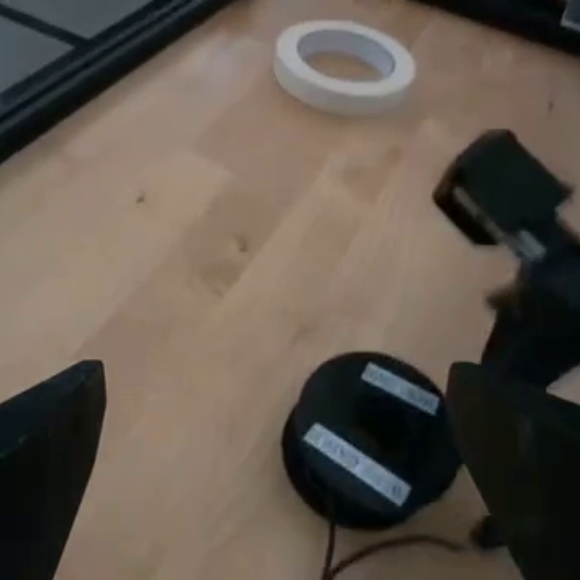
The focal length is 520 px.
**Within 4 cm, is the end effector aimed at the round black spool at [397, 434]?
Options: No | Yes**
No

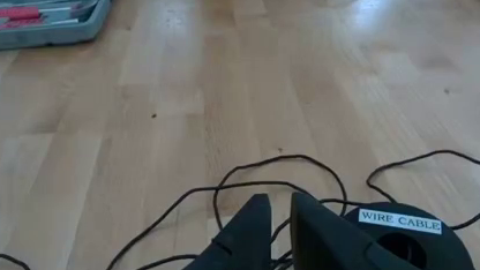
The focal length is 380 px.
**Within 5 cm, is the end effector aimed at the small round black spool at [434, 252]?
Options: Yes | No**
No

